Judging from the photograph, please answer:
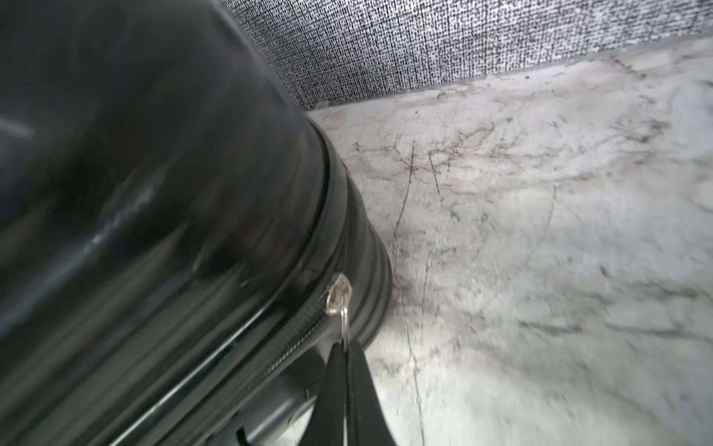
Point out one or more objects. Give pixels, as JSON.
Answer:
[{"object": "zipper track", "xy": [285, 339]}]

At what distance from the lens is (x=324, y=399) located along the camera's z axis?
0.068 metres

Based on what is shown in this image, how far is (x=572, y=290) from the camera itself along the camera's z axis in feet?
0.506

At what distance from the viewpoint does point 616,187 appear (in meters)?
0.168

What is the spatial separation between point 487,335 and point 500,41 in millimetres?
262

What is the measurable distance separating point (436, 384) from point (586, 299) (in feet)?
0.338

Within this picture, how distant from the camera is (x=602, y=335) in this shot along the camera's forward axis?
140 mm

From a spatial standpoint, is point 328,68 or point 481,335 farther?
point 328,68

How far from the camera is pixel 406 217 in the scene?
229 millimetres

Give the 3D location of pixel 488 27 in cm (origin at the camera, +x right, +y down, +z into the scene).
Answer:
(14.0, -17.5, 24.8)

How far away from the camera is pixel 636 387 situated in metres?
0.126

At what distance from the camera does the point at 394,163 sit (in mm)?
265

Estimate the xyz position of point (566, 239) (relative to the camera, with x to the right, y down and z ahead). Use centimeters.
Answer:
(14.7, 1.5, 16.7)

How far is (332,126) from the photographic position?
1.137 ft

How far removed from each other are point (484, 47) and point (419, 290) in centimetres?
24.5

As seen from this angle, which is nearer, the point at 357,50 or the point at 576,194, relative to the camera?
the point at 576,194

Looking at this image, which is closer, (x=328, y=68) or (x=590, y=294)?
(x=590, y=294)

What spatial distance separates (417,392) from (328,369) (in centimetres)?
12.0
